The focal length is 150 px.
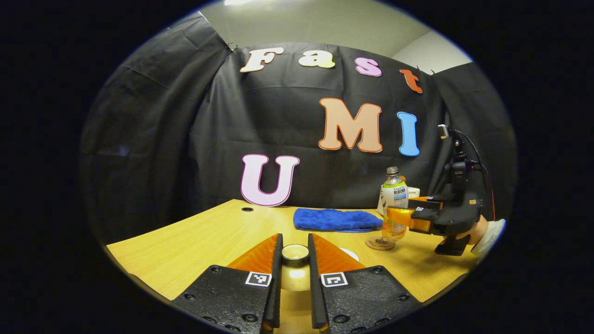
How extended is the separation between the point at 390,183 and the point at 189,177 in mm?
934

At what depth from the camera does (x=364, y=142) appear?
74.2 cm

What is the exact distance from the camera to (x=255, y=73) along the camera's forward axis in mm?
809

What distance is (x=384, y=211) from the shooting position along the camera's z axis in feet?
0.949

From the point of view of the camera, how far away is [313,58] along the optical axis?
756 mm

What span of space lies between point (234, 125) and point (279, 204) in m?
0.609

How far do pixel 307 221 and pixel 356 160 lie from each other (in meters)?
0.468

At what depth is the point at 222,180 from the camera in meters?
0.796

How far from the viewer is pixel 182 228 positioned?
1.001ft

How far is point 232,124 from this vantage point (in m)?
0.831

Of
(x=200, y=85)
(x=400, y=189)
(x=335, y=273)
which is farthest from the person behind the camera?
(x=200, y=85)

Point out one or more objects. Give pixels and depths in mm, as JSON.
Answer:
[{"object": "blue folded towel", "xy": [336, 219], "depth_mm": 502}, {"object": "light wooden desk", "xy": [195, 236], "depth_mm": 288}]

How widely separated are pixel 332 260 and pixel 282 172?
71.4 cm

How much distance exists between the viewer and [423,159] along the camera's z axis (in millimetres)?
704

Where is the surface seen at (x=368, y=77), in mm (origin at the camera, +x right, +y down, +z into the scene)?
(475, -703, 731)

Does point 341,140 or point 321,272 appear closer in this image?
point 321,272

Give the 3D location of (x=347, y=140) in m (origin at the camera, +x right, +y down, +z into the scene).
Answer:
(0.267, -0.172, 0.742)
